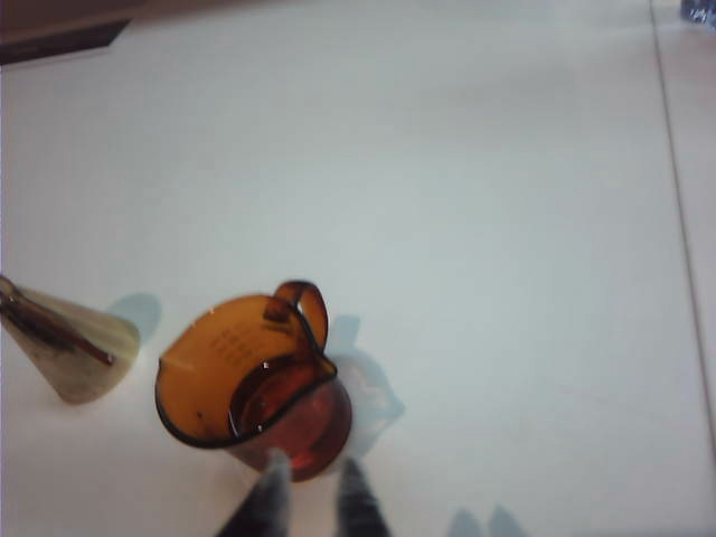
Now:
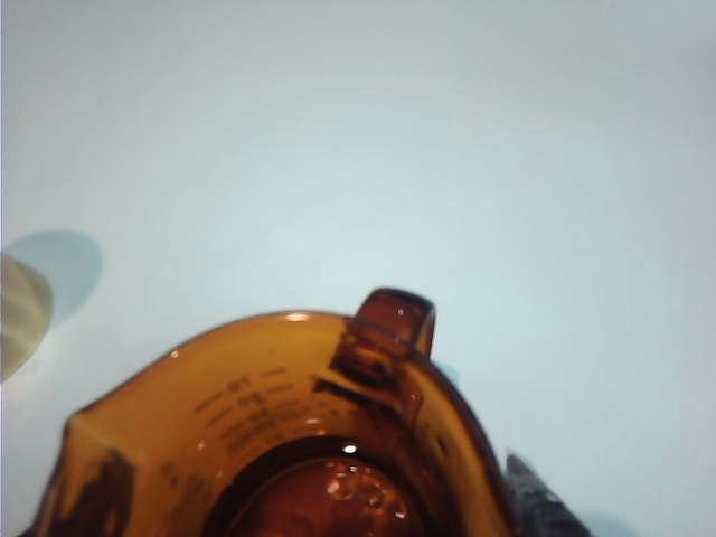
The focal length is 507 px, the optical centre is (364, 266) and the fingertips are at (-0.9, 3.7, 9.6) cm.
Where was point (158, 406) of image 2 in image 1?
[194, 346]
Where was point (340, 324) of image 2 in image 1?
[265, 297]
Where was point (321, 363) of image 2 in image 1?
[260, 316]
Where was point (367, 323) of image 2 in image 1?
[276, 297]
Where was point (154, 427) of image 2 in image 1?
[195, 355]
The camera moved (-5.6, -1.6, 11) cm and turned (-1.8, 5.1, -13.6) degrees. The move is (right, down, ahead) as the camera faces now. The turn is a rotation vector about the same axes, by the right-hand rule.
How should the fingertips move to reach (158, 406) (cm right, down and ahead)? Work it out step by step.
In image 1: (194, 346)
Lens distortion: small
Without the rotation = (194, 346) rotated by (1.8, -5.1, 13.6) degrees = (130, 284)
Disparity in y = 284 - 406 = -122 px
Pixels from centre = 284 - 266 = 18 px
Depth = (focal length * move down - pixels from centre * move ahead) / disparity = (507 * (-1.6) - 18 * 11) / (-122) = (-811.2 - 198) / (-122) = -1009.2 / (-122) = 8.3 cm
Right of the camera = (x - centre x) * depth / focal length = (158 - 364) * 8.3 / 507 = -3.4 cm
Down from the camera = (y - centre y) * depth / focal length = (406 - 266) * 8.3 / 507 = 2.3 cm
From the fingertips = (right, down, depth) - fingertips = (-3.4, 2.3, 8.3) - (-0.9, 3.7, 9.6) = (-2.5, -1.4, -1.3) cm
Between the fingers? no
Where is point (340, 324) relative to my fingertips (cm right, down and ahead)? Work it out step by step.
In image 1: (265, 297)
Lens distortion: small
Without the rotation = (265, 297) rotated by (1.8, -5.1, 13.6) degrees = (215, 252)
Disparity in x = 215 - 340 = -125 px
Pixels from centre = 215 - 364 = -149 px
Depth = (focal length * move right - pixels from centre * move ahead) / disparity = (507 * (-5.6) - (-149) * 11) / (-125) = (-2839.2 - (-1639)) / (-125) = -1200.2 / (-125) = 9.6 cm
Right of the camera = (x - centre x) * depth / focal length = (340 - 364) * 9.6 / 507 = -0.5 cm
Down from the camera = (y - centre y) * depth / focal length = (324 - 266) * 9.6 / 507 = 1.1 cm
From the fingertips = (right, down, depth) - fingertips = (-0.5, 1.1, 9.6) - (-0.9, 3.7, 9.6) = (0.4, -2.6, 0.0) cm
Between the fingers? no
